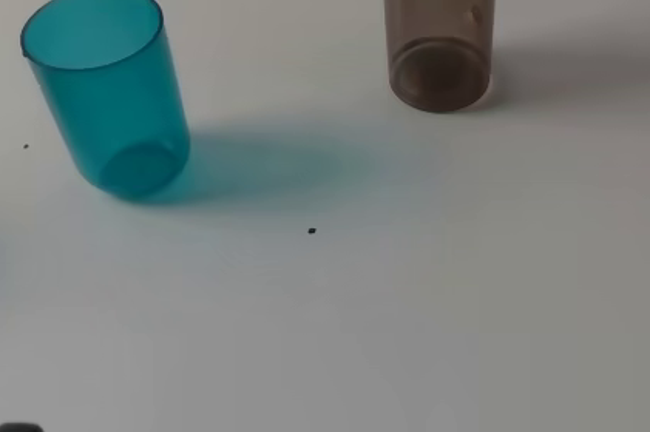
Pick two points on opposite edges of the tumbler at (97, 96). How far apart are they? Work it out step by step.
Actual size ≈ 5.9 cm
Endpoints: (50, 107), (177, 78)
Size in pixels = sqrt((177 - 50)^2 + (107 - 78)^2) = 130 px
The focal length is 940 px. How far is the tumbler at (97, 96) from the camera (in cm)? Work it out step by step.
Depth = focal length * actual size / size in pixels = 940 * 5.9 / 130 = 42.7 cm
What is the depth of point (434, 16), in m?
0.471
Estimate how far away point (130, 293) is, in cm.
43.8
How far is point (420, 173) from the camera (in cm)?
48.6
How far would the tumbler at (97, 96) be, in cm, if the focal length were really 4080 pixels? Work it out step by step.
Depth = focal length * actual size / size in pixels = 4080 * 5.9 / 130 = 185.2 cm
